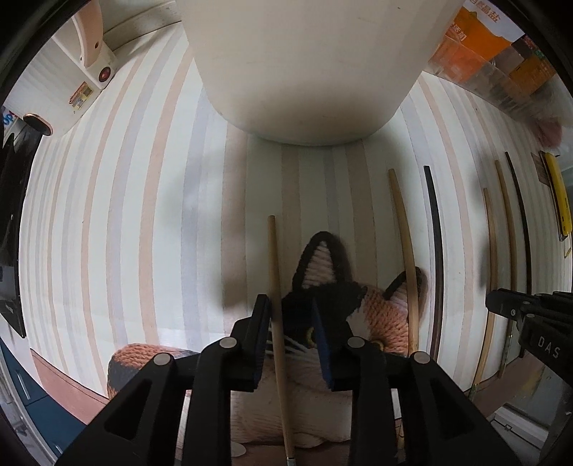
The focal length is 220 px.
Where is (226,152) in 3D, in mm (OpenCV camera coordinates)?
(-40, -57, 125)

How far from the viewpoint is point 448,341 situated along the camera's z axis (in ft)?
0.380

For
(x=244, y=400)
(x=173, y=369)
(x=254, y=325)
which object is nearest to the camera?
(x=173, y=369)

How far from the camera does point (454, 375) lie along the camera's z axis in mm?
113

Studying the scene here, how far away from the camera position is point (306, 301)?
0.124 metres

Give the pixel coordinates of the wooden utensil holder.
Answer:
(308,68)

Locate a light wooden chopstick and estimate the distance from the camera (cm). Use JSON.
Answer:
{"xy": [275, 265], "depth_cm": 12.4}

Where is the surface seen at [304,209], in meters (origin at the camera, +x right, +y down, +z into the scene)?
(0.008, -0.020, 0.127)

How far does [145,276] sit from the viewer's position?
0.119 m

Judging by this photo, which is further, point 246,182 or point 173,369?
point 246,182

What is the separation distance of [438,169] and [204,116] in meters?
0.171

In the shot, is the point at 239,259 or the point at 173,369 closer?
the point at 173,369

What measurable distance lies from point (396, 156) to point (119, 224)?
199 millimetres

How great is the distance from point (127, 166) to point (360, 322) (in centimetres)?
19.8

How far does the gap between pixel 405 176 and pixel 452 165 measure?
0.051 m

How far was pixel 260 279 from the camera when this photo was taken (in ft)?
0.400

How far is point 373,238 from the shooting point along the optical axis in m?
0.127

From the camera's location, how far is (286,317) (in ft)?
0.405

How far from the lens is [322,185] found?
0.422 feet

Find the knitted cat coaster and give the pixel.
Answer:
(376,308)
